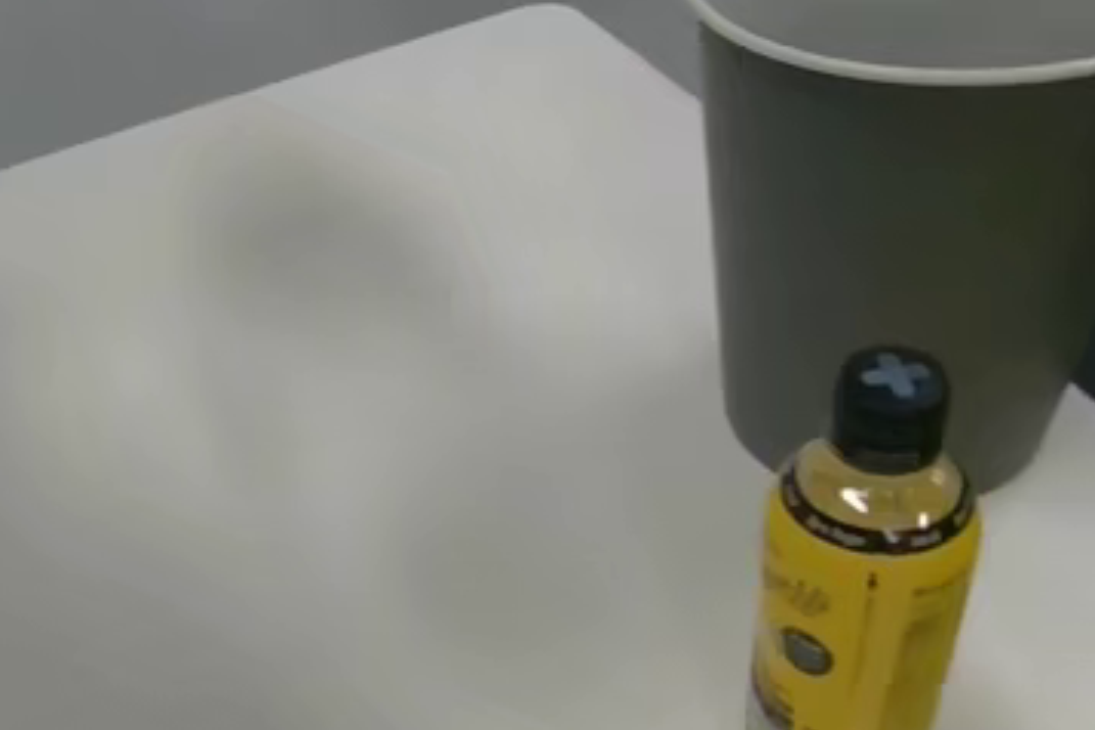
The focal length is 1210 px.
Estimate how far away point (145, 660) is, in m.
0.56
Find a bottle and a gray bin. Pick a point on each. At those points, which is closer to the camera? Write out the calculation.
Bottle: pixel (869, 559), depth ≈ 34.4 cm
Gray bin: pixel (952, 108), depth ≈ 40.6 cm
Depths: 34.4 < 40.6
Closer: bottle
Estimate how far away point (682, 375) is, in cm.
66.0
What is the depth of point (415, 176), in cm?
85.7
